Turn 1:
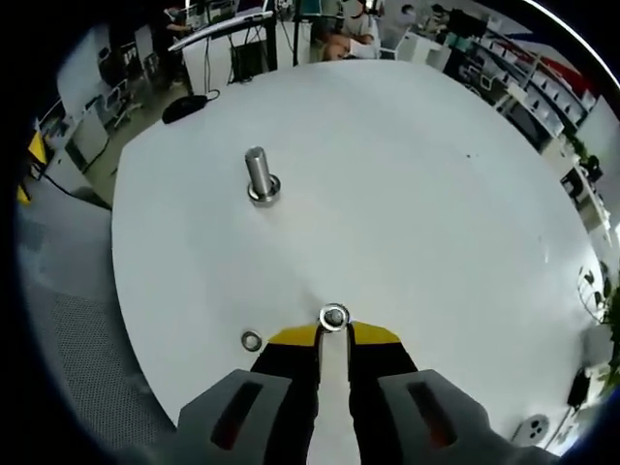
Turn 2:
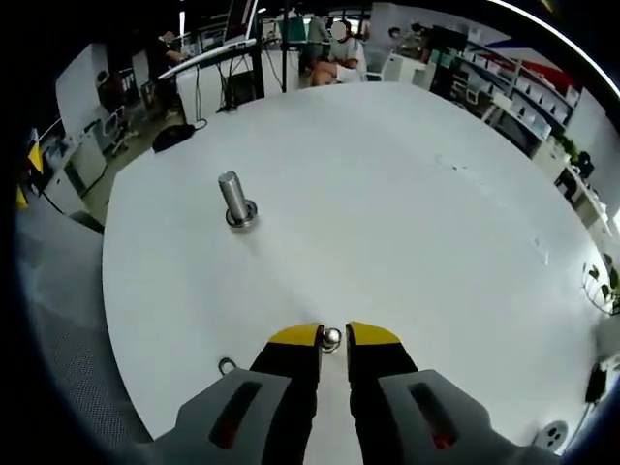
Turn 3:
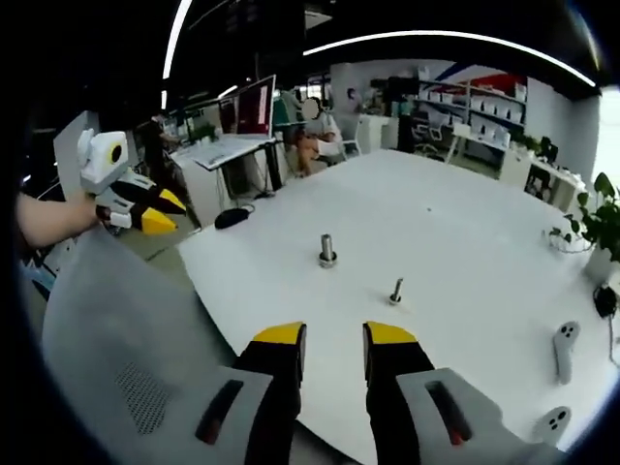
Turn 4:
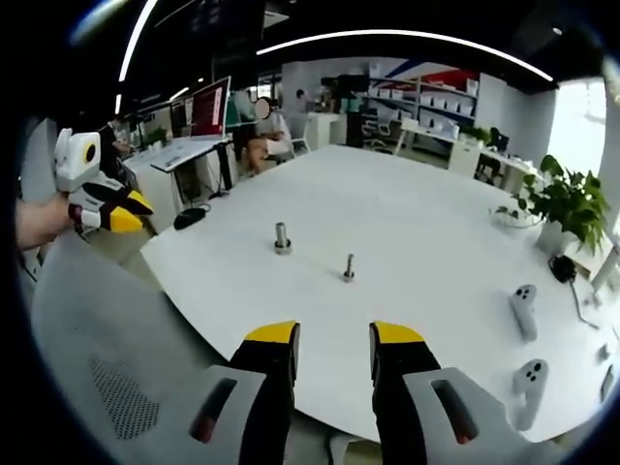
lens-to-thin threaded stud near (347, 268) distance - 34.7 centimetres
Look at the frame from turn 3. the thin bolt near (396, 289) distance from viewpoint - 29.8 centimetres
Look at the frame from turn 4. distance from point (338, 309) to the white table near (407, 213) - 37.2 centimetres
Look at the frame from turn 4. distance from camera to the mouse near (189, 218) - 50.3 centimetres
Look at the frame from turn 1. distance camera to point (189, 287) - 16.7 centimetres
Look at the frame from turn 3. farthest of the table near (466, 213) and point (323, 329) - The table near (466, 213)
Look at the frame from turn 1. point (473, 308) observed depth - 17.5 centimetres
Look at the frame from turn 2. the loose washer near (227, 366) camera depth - 13.0 centimetres
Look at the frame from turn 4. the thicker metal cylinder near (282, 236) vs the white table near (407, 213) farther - The white table
